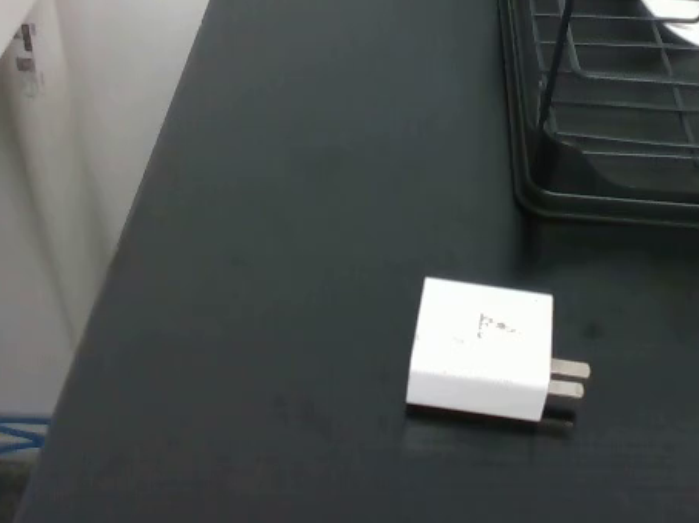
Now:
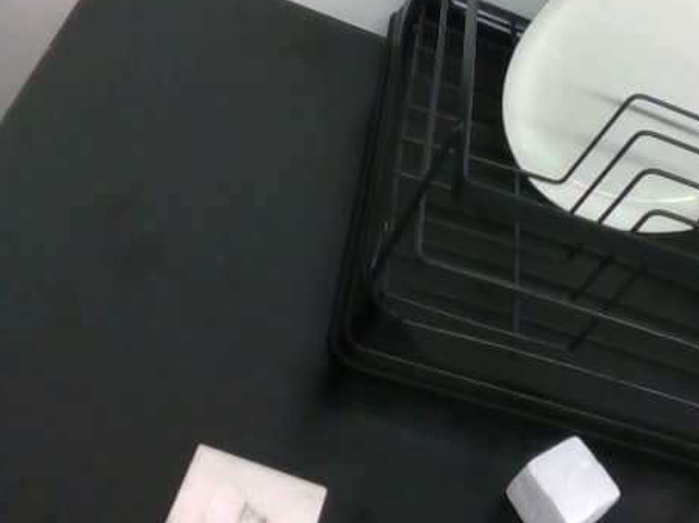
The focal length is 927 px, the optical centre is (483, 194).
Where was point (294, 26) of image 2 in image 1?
out of view
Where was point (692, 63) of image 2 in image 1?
out of view
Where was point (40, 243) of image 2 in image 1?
[239, 170]
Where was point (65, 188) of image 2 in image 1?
[247, 125]
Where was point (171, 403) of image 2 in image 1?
[390, 268]
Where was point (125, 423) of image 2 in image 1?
[354, 289]
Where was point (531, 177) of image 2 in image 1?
[667, 22]
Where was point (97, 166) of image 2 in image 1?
[269, 104]
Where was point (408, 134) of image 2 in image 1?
[538, 15]
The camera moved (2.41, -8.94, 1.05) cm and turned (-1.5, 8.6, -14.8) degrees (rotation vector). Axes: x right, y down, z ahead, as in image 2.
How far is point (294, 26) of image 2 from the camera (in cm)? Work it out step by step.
In image 1: out of view, so can't triangulate
Depth by eye ≈ 65.4 cm
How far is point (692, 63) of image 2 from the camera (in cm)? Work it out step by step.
In image 1: out of view, so can't triangulate
Depth by eye ≈ 53.3 cm
